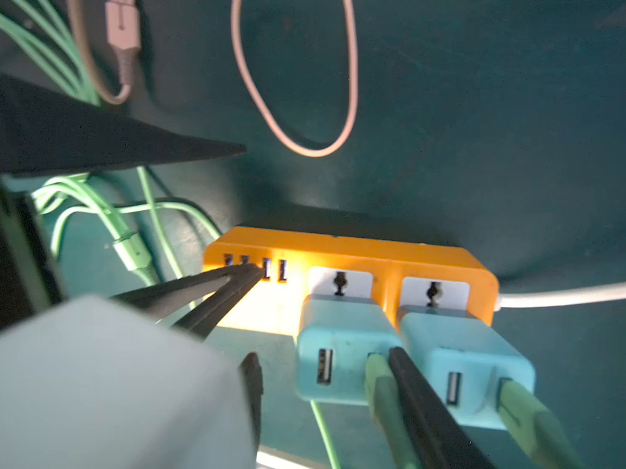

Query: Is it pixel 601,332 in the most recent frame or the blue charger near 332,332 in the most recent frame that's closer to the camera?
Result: The blue charger near 332,332 in the most recent frame
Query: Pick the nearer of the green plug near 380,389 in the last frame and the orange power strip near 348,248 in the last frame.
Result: The green plug
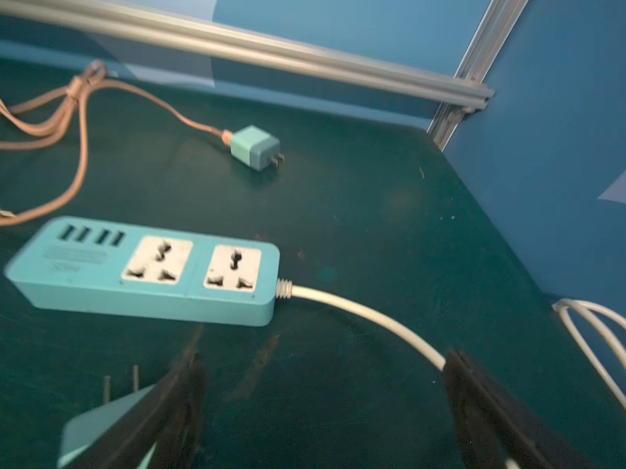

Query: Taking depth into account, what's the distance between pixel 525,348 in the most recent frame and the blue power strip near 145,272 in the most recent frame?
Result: Around 32.4 cm
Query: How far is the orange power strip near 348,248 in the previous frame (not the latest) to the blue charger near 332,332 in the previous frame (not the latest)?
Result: Around 4.8 cm
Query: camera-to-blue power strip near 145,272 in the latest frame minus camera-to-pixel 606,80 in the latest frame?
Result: Around -7.5 cm
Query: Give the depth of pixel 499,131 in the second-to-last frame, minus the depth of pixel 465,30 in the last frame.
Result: -24.8 cm
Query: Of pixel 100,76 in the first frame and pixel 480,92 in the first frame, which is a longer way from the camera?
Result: Pixel 100,76 in the first frame
